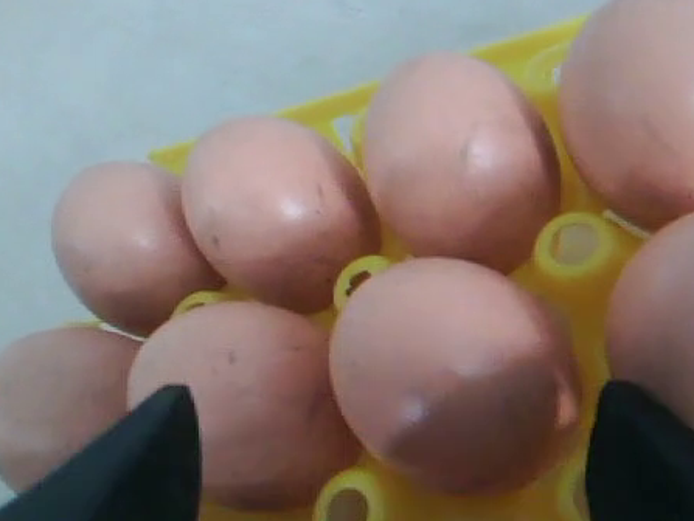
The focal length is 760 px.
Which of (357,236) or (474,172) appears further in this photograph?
(357,236)

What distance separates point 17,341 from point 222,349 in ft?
0.205

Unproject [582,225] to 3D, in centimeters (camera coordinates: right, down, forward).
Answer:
(4.8, -0.7, 15.2)

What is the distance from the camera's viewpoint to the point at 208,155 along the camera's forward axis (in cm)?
18.1

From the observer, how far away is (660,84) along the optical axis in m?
0.133

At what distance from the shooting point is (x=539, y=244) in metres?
0.154

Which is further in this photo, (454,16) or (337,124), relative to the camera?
(454,16)

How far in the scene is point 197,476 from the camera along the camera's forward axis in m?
0.123

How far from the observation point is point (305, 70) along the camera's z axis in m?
0.302

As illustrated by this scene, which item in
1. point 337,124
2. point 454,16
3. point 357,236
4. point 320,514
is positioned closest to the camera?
point 320,514

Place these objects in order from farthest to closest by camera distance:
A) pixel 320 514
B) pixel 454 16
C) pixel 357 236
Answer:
1. pixel 454 16
2. pixel 357 236
3. pixel 320 514

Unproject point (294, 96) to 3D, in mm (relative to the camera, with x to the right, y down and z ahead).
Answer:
(-20, -64, 298)

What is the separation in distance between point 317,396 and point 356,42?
0.591 feet

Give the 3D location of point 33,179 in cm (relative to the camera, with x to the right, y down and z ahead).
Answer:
(-14.3, -3.8, 36.3)

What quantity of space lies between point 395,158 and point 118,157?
21.0 centimetres

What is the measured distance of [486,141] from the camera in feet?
0.498

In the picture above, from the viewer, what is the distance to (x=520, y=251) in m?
0.162

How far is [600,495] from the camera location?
0.116 meters

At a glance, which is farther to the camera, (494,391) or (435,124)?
(435,124)

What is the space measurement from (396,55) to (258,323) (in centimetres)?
15.4

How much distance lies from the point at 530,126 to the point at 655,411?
7.3 cm

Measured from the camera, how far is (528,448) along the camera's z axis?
13.3cm

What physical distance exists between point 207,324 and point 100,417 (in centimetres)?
4.1
